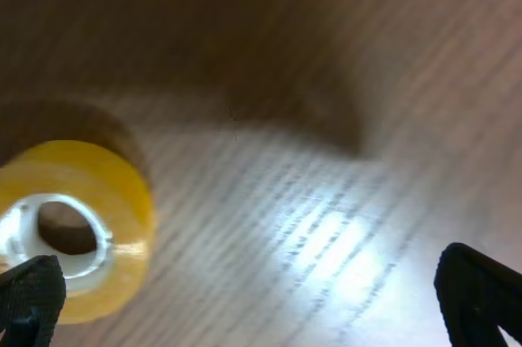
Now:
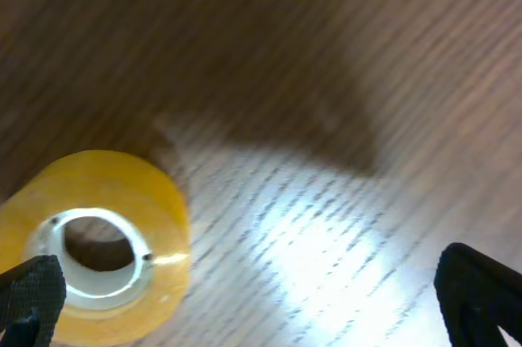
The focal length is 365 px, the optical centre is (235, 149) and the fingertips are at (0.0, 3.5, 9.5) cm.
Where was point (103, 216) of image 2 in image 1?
[68, 203]
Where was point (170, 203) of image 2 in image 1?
[132, 193]
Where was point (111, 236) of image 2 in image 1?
[79, 222]
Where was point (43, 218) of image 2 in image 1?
[13, 203]
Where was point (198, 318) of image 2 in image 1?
[169, 298]
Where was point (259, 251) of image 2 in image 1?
[223, 234]
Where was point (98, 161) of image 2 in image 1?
[66, 151]
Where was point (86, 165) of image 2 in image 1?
[55, 154]
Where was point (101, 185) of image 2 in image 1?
[68, 174]
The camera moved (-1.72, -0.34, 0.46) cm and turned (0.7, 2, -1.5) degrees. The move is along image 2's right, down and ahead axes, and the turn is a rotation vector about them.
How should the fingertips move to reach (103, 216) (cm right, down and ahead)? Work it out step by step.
In image 1: (68, 203)
Lens distortion: small
With the camera's turn undone = (68, 203) rotated by (-0.7, -2, 1.5) degrees = (51, 204)
Disparity in x = 51 - 103 = -52 px
Pixels from centre = 51 - 235 = -184 px
Depth = (focal length · move right - pixels from centre · move ahead) / disparity = (365 · (-1.72) - (-184) · 0.46) / (-52) = (-627.8 - (-84.64)) / (-52) = -543.16 / (-52) = 10.4 cm
Right of the camera = (x - centre x) · depth / focal length = (103 - 235) · 10.4 / 365 = -3.8 cm
Down from the camera = (y - centre y) · depth / focal length = (216 - 149) · 10.4 / 365 = 1.9 cm
Offset = (right, down, depth) - fingertips = (-3.8, 1.9, 10.4) - (0.0, 3.5, 9.5) = (-3.8, -1.6, 0.9) cm
Would the fingertips close on that exact spot? maybe
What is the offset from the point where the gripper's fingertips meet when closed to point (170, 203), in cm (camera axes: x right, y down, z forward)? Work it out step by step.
In image 1: (132, 193)
Lens distortion: small
With the camera's turn undone = (132, 193) rotated by (-0.7, -2, 1.5) degrees = (117, 195)
Disparity in x = 117 - 170 = -53 px
Pixels from centre = 117 - 235 = -118 px
Depth = (focal length · move right - pixels from centre · move ahead) / disparity = (365 · (-1.72) - (-118) · 0.46) / (-53) = (-627.8 - (-54.28)) / (-53) = -573.52 / (-53) = 10.8 cm
Right of the camera = (x - centre x) · depth / focal length = (170 - 235) · 10.8 / 365 = -1.9 cm
Down from the camera = (y - centre y) · depth / focal length = (203 - 149) · 10.8 / 365 = 1.6 cm
Offset = (right, down, depth) - fingertips = (-1.9, 1.6, 10.8) - (0.0, 3.5, 9.5) = (-1.9, -1.9, 1.3) cm
Would the fingertips close on that exact spot? no
